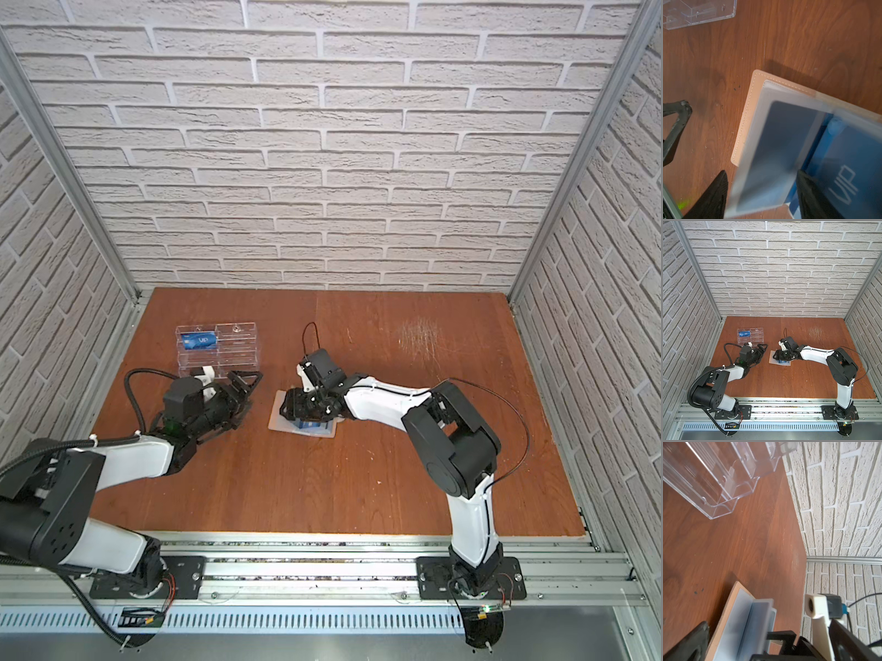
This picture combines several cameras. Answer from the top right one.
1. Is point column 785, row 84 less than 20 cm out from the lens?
yes
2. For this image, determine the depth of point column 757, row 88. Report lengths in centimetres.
13.1 cm
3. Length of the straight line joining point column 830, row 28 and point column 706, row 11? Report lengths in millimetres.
166 mm
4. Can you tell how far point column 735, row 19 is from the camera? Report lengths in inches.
5.5 in
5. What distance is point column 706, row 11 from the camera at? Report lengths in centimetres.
16.2 cm
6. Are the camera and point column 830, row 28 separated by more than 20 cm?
no
